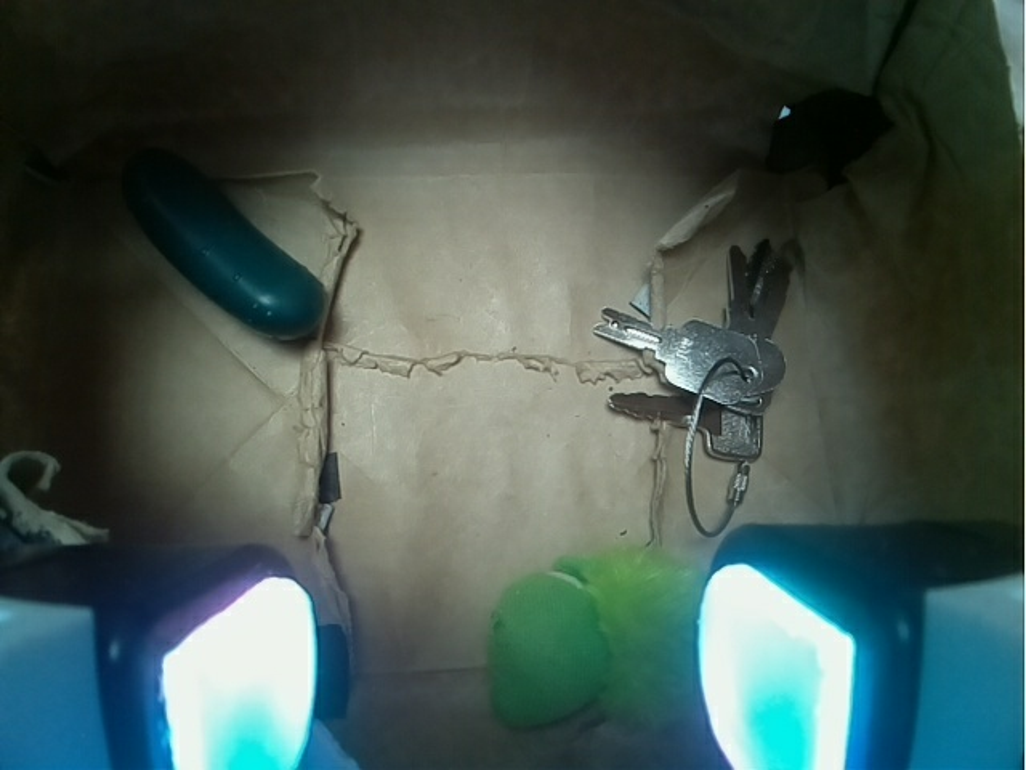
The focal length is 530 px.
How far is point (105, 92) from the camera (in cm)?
13.6
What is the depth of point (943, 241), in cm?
12.4
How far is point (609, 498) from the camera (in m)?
0.162
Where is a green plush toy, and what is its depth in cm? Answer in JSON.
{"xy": [560, 644], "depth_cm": 12.7}
